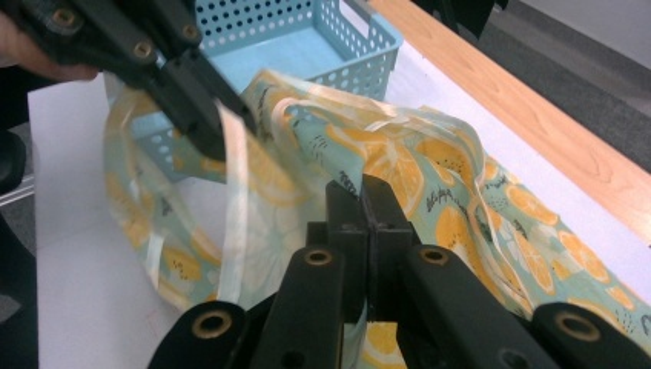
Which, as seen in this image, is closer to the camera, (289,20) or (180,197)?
(180,197)

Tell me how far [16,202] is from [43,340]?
1.186 metres

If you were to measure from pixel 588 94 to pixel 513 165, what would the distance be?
133.0 centimetres

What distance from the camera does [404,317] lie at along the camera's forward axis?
0.242 ft

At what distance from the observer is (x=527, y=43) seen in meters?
1.500

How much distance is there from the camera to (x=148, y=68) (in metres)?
0.113

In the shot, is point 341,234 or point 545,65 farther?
point 545,65

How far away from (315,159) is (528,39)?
180.8 centimetres

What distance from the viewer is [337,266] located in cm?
6.7

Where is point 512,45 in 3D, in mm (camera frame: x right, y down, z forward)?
(848, -628, 1502)

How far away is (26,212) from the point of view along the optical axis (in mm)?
1098

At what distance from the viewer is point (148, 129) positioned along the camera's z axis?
29.1cm

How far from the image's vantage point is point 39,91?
1.457 ft

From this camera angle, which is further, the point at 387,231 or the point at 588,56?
the point at 588,56

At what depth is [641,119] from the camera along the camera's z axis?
122.9 centimetres

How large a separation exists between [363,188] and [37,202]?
1.308 ft

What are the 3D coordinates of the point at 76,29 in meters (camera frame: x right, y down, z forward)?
(-0.083, -0.051, 0.111)

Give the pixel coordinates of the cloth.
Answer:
(429, 185)
